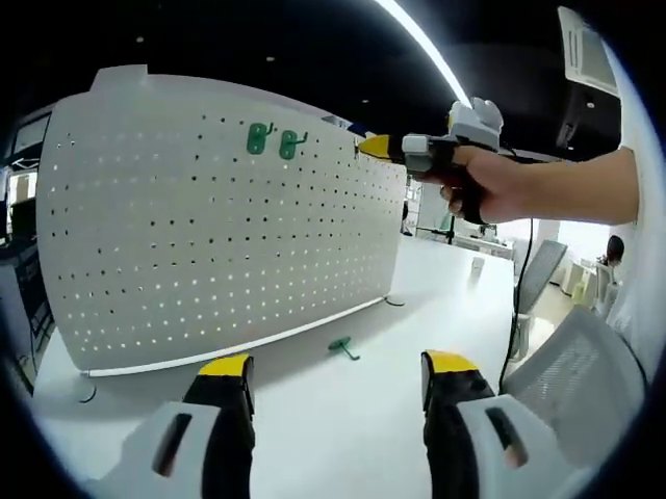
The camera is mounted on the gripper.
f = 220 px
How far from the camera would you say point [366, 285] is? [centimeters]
Somewhere near 50.8 centimeters.
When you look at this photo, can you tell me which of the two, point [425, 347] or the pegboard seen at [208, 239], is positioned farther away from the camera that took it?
My answer is point [425, 347].
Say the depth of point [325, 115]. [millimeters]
Roughly 3060 millimeters from the viewpoint.
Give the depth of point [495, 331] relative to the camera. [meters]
It's about 0.413 meters away.
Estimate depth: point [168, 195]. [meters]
About 0.193 meters from the camera.
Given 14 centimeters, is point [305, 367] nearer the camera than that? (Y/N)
N
